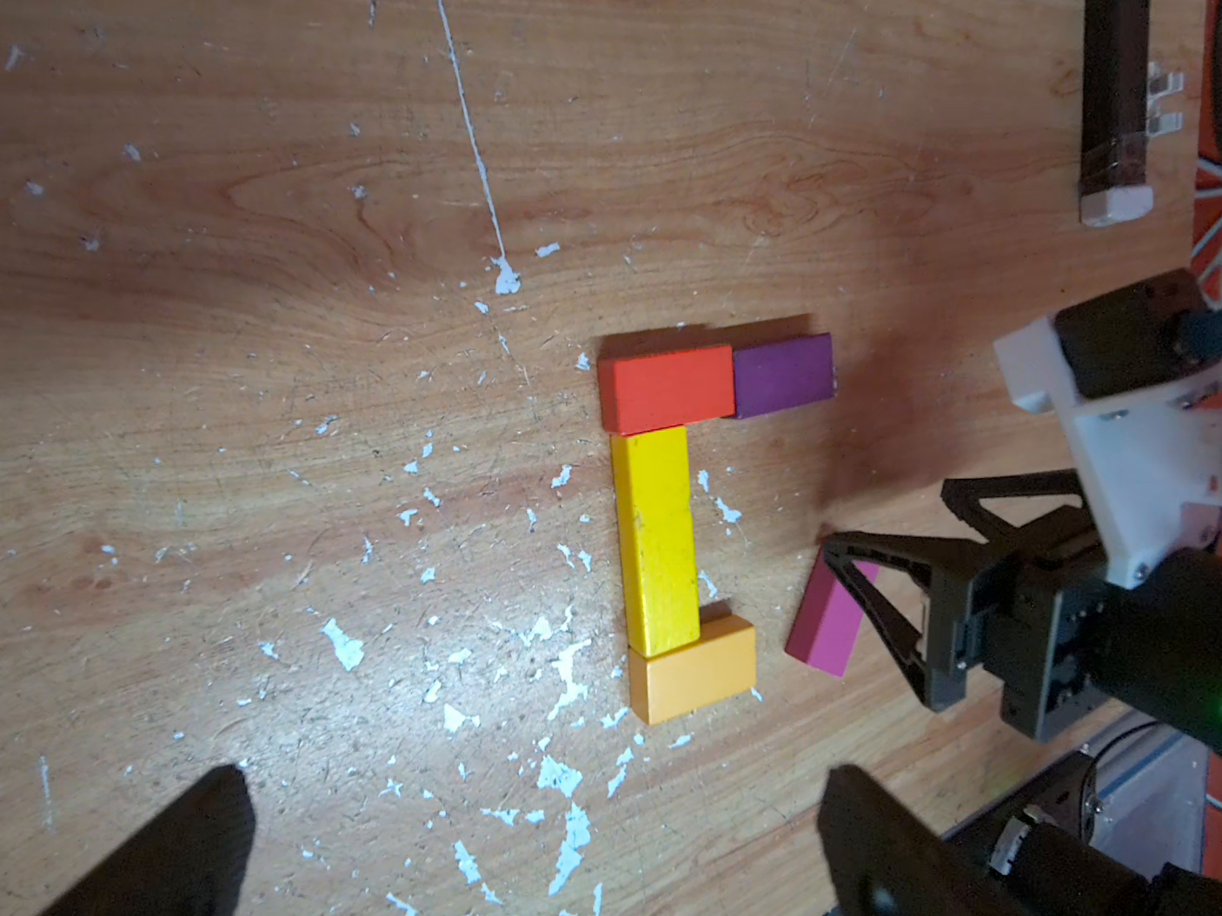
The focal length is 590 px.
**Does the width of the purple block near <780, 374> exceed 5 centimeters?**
No.

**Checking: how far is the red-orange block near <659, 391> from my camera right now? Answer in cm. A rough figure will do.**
24 centimeters.

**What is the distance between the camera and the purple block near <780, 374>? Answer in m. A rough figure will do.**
0.26 meters.

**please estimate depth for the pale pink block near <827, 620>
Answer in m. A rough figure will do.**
0.29 meters.

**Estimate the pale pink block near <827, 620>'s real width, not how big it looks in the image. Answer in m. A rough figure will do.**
0.03 meters.

